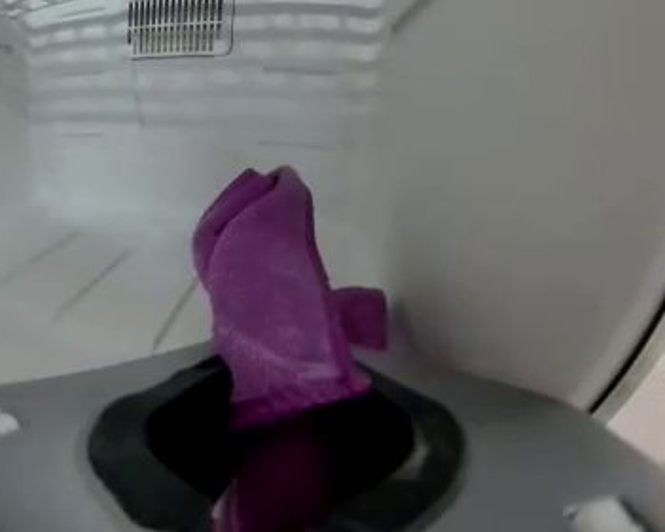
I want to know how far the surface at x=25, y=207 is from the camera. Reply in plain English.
Roughly 188 millimeters.

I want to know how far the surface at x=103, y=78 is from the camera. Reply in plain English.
Roughly 159 millimeters.

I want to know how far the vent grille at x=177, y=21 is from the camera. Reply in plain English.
Roughly 147 millimeters.

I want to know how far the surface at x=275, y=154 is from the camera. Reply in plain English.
Roughly 208 millimeters.

